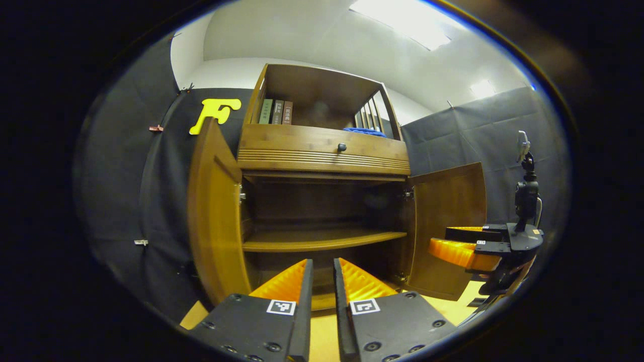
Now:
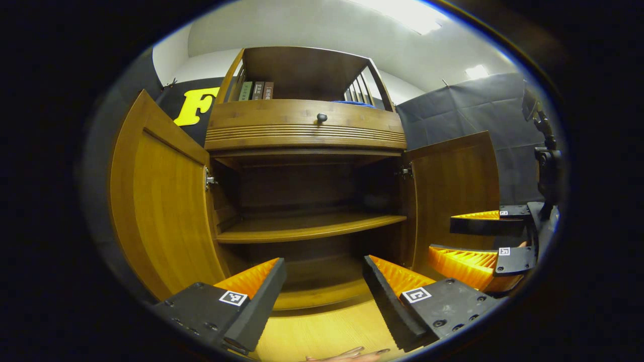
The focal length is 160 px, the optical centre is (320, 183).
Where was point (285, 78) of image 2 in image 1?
[302, 97]
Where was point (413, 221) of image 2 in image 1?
[412, 237]
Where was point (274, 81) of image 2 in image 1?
[293, 100]
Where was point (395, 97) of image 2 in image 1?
[400, 117]
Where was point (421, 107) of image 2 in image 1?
[425, 128]
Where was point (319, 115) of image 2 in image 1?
[339, 145]
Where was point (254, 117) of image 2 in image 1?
[283, 142]
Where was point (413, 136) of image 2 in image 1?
[416, 157]
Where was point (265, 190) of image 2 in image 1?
[279, 204]
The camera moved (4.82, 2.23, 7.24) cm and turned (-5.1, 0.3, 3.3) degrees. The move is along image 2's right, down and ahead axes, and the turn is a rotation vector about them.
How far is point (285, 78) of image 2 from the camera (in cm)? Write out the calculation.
In image 1: (302, 97)
Lens distortion: too large to triangulate
Depth ≈ 66.2 cm
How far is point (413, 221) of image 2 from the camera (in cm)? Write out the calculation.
In image 1: (412, 237)
Lens distortion: too large to triangulate
Depth ≈ 42.4 cm
